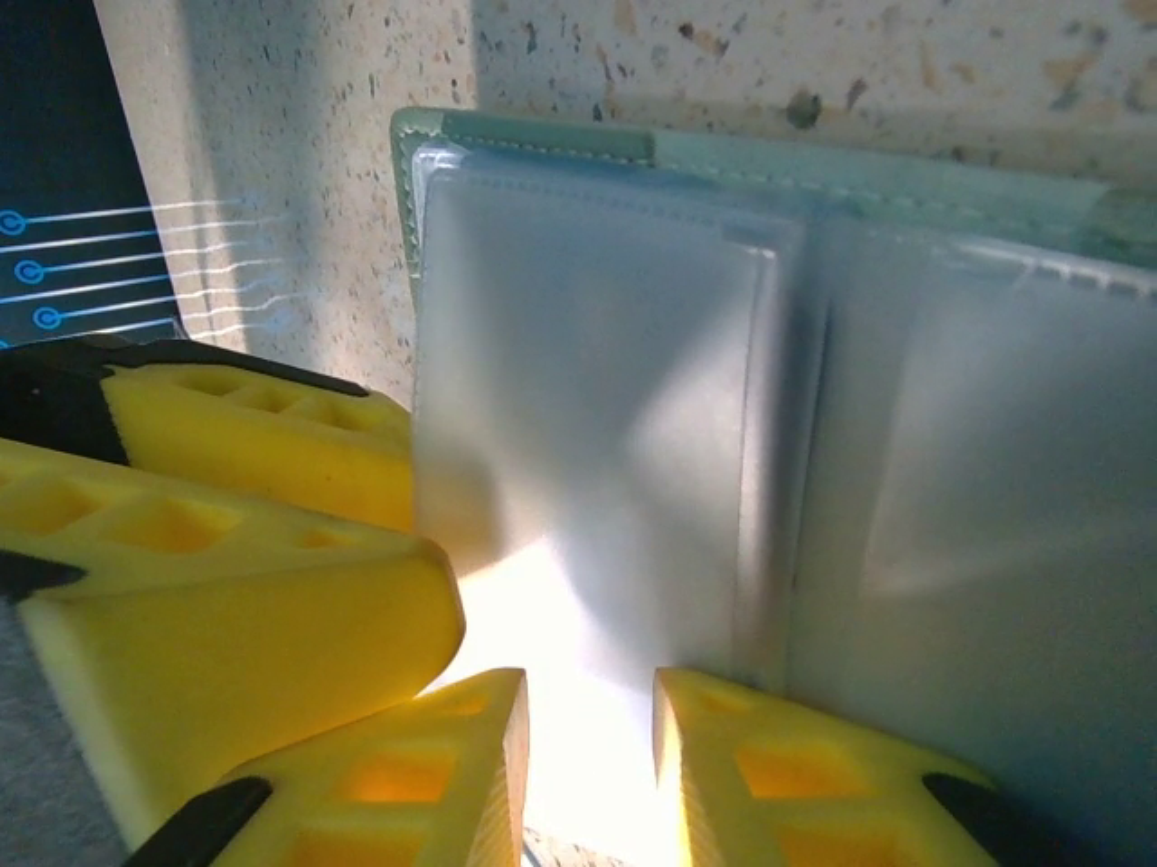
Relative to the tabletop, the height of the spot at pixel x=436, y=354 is 2 centimetres.
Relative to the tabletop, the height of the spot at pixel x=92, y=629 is 6 centimetres.
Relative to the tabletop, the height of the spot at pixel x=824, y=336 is 0 centimetres.
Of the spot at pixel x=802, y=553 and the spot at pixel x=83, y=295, the spot at pixel x=802, y=553 is lower.
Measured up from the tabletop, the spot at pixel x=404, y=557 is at 4 centimetres.
